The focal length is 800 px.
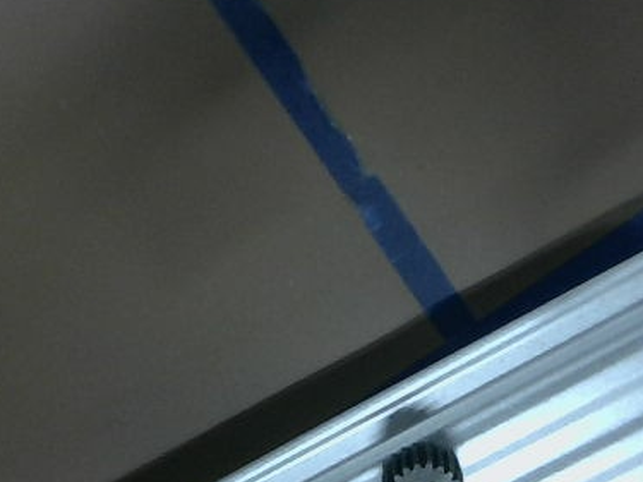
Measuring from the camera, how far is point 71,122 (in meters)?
0.209

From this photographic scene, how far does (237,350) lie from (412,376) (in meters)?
0.048

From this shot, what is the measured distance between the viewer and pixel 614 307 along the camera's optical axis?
0.199 m

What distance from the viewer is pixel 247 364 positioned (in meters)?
0.213

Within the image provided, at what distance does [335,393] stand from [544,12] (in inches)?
4.37

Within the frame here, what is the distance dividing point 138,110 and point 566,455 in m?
0.143

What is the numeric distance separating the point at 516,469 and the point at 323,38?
0.404 feet

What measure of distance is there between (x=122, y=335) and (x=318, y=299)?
5.2 cm

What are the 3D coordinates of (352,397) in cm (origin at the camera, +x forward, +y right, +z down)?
(21.2, 0.8, 4.2)

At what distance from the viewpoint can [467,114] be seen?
0.654ft

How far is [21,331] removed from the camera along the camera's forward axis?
0.218 metres

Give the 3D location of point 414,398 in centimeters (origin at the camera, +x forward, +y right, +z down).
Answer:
(20.7, 2.4, 4.2)

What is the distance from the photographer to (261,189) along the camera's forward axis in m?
0.207

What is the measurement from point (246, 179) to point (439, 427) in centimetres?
8.3

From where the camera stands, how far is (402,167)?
20.3 centimetres

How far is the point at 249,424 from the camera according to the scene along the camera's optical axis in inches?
8.49

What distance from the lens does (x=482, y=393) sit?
207 millimetres

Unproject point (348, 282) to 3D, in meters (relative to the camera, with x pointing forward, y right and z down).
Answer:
(0.208, 0.007, 0.011)
